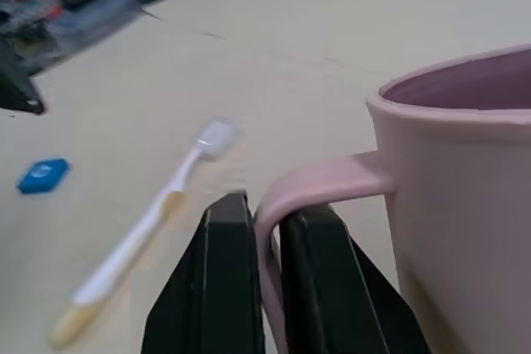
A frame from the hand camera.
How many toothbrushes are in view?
Just one

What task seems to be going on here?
The gripper seems to be grasping a pink cup by its handle, either to pick it up or to set it down.

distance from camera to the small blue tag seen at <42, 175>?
About 369 millimeters

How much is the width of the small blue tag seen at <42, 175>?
About 40 millimeters

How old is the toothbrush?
The photo can't show how old the toothbrush is.

